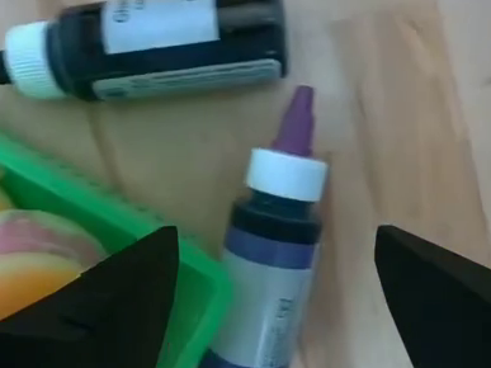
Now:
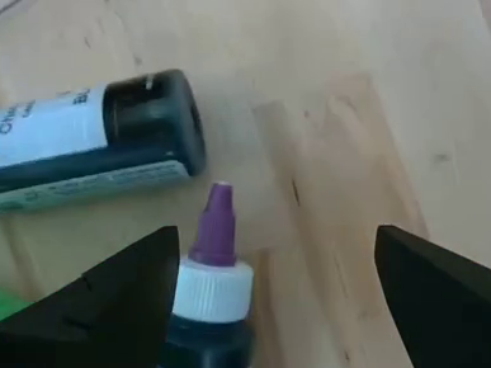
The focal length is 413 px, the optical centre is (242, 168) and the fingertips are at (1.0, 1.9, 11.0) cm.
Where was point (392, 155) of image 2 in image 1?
[447, 75]
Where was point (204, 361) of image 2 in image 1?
[284, 230]
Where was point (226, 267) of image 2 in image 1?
[304, 157]
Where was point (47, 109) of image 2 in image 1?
[160, 3]
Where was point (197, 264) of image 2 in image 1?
[282, 152]
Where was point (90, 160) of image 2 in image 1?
[198, 53]
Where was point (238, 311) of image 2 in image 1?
[313, 194]
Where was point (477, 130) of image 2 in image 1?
out of view
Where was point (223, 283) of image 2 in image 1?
[301, 170]
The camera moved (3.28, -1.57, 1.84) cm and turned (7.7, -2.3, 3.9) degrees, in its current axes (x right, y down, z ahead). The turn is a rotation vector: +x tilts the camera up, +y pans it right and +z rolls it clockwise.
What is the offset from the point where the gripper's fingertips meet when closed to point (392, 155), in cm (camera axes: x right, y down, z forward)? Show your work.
In image 1: (447, 75)
Lens distortion: small
Corrected for the turn = (447, 75) rotated by (-7.7, 2.3, -3.9) degrees = (458, 116)
Disparity in x = 458 - 392 = 66 px
Pixels from centre = 458 - 242 = 216 px
Depth = (focal length * move right - pixels from centre * move ahead) / disparity = (413 * 3.28 - 216 * 1.84) / 66 = (1354.64 - 397.44) / 66 = 957.2 / 66 = 14.5 cm
Right of the camera = (x - centre x) * depth / focal length = (392 - 242) * 14.5 / 413 = 5.3 cm
Down from the camera = (y - centre y) * depth / focal length = (155 - 168) * 14.5 / 413 = -0.5 cm
From the fingertips = (right, down, depth) - fingertips = (5.3, -0.5, 14.5) - (1.0, 1.9, 11.0) = (4.3, -2.4, 3.5) cm
Would the fingertips close on that exact spot? no
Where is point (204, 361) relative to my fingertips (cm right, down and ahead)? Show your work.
In image 1: (284, 230)
Lens distortion: small
Corrected for the turn = (284, 230) rotated by (-7.7, 2.3, -3.9) degrees = (309, 285)
Disparity in x = 309 - 204 = 105 px
Pixels from centre = 309 - 242 = 67 px
Depth = (focal length * move right - pixels from centre * move ahead) / disparity = (413 * 3.28 - 67 * 1.84) / 105 = (1354.64 - 123.28) / 105 = 1231.36 / 105 = 11.7 cm
Right of the camera = (x - centre x) * depth / focal length = (204 - 242) * 11.7 / 413 = -1.1 cm
Down from the camera = (y - centre y) * depth / focal length = (361 - 168) * 11.7 / 413 = 5.5 cm
From the fingertips = (right, down, depth) - fingertips = (-1.1, 5.5, 11.7) - (1.0, 1.9, 11.0) = (-2.1, 3.6, 0.7) cm
Would the fingertips close on that exact spot? no
